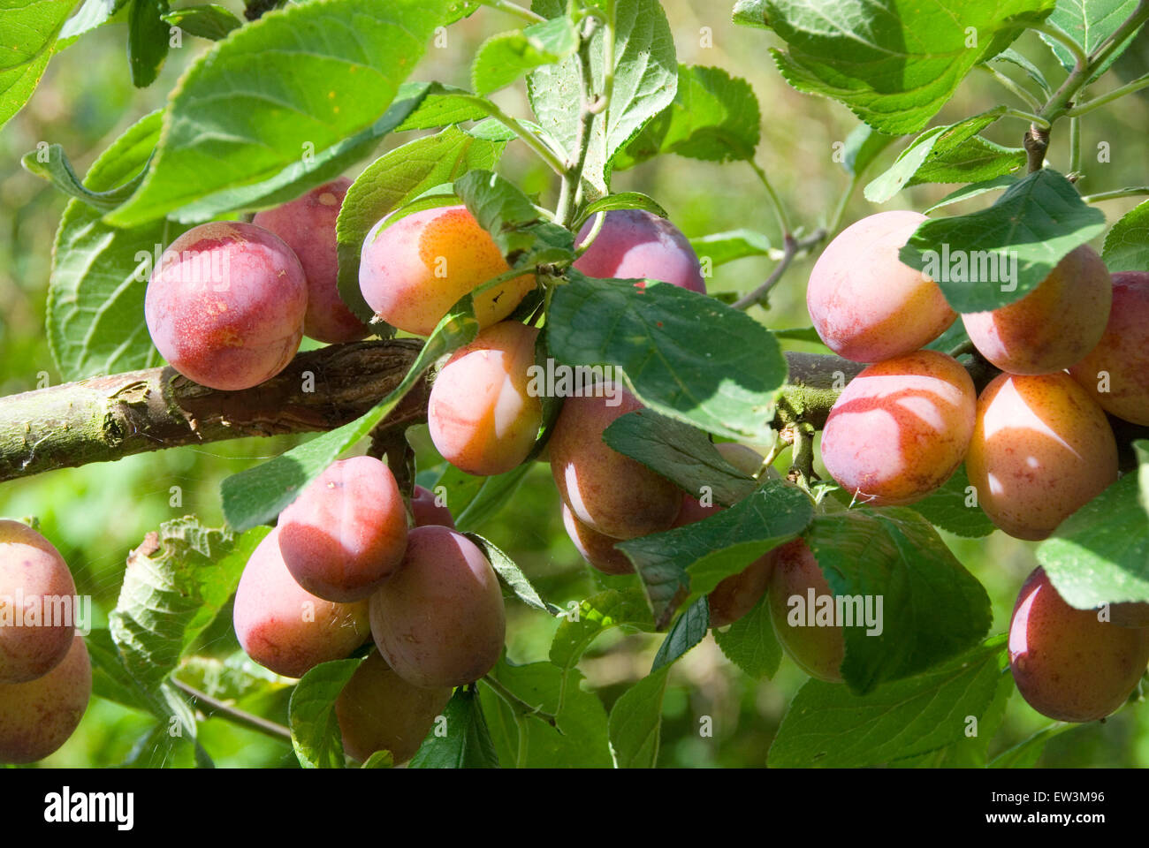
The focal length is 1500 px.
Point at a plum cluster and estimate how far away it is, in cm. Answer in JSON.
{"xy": [370, 596], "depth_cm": 41.1}
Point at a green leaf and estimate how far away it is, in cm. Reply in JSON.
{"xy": [104, 270], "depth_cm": 48.2}
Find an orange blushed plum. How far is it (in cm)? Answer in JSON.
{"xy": [436, 270], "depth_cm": 38.7}
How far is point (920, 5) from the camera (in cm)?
36.9
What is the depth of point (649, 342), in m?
0.355
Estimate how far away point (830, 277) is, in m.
0.393
